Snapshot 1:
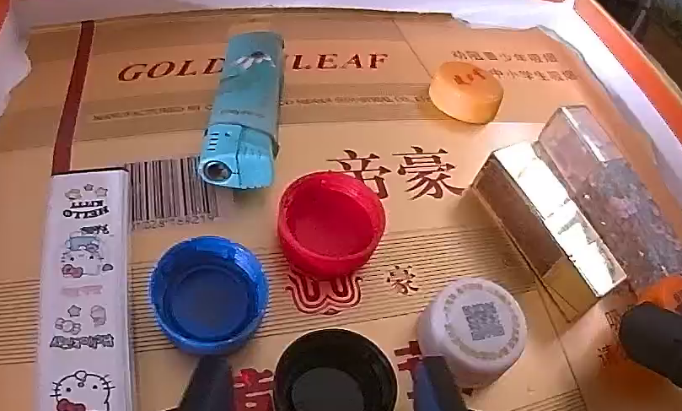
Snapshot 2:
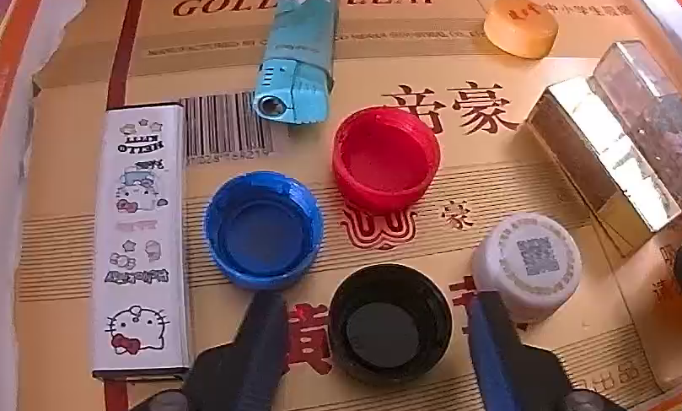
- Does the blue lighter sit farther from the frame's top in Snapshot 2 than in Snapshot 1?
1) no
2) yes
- 1
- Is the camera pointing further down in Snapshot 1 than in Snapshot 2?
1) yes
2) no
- 2
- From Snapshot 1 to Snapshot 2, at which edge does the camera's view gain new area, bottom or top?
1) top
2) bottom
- 2
